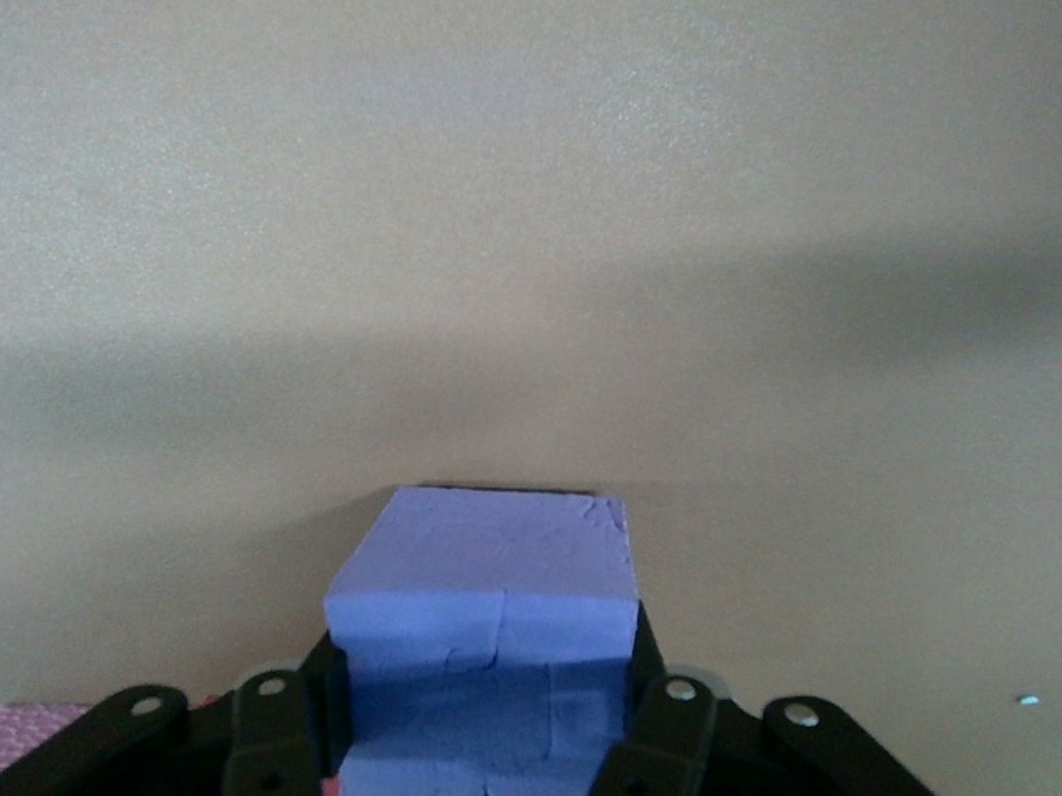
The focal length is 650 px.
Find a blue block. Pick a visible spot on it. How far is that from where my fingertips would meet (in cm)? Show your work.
Where the fingertips would meet: at (495, 647), depth ≈ 16.4 cm
Blue block: at (482, 612), depth ≈ 12.7 cm
Ahead = object depth - fingertip depth = 12.7 - 16.4 = -3.7 cm
Right of the fingertips ≈ 0.0 cm
Down from the fingertips ≈ -2.1 cm
Total distance = √(ahead² + right² + down²) = √((-3.7)² + 0.0² + (-2.1)²) = 4.3 cm
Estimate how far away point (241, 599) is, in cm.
19.1
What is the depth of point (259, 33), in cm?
15.5
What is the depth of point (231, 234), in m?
0.166
